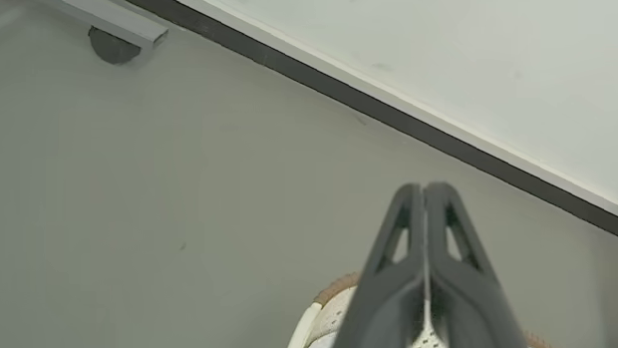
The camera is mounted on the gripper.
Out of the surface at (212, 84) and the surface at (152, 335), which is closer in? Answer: The surface at (152, 335)
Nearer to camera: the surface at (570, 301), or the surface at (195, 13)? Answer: The surface at (570, 301)
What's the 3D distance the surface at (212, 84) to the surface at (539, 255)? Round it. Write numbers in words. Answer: Fifty-nine centimetres
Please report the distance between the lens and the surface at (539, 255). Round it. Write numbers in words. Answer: Seventy-five centimetres
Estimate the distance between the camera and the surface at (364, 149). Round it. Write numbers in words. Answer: Seventy-nine centimetres
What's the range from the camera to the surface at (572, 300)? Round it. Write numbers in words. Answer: Seventy-one centimetres
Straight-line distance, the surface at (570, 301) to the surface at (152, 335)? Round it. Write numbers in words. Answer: Fifty-nine centimetres
